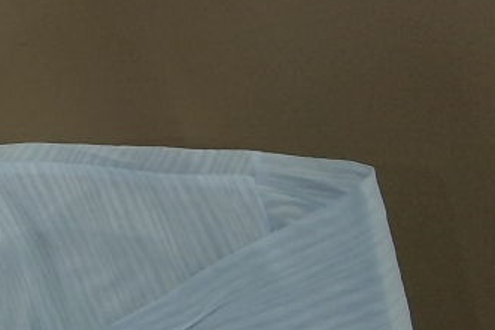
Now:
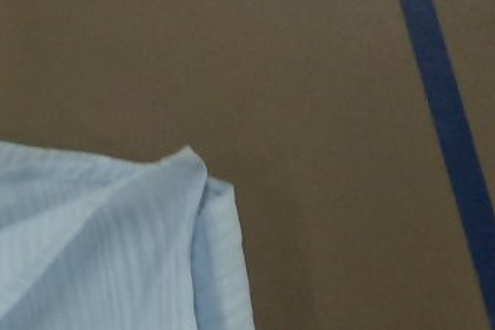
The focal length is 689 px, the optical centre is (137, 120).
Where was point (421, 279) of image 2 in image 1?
out of view
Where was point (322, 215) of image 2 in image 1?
[453, 183]
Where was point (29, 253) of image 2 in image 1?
[201, 235]
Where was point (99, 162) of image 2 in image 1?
[251, 155]
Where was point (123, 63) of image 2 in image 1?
[261, 70]
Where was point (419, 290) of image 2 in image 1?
out of view
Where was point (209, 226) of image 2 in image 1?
[355, 201]
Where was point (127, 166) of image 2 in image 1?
[276, 157]
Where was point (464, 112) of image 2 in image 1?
out of view
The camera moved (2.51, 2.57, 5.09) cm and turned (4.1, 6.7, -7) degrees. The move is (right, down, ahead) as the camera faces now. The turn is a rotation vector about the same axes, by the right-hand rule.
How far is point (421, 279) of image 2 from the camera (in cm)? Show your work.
Match in image 1: out of view, so can't triangulate
Depth by eye ≈ 22.0 cm
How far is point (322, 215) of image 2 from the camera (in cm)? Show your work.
Match in image 1: (453, 183)
Lens distortion: small
Corrected for the turn = (453, 183) rotated by (-4.1, -6.7, 7) degrees = (351, 261)
Disparity in y = 261 − 215 = 46 px
Pixels from centre = 261 − 120 = 141 px
Depth = (focal length × move down − pixels from centre × move ahead) / disparity = (689 × 2.57 − 141 × 5.09) / 46 = (1770.73 − 717.69) / 46 = 1053.04 / 46 = 22.9 cm
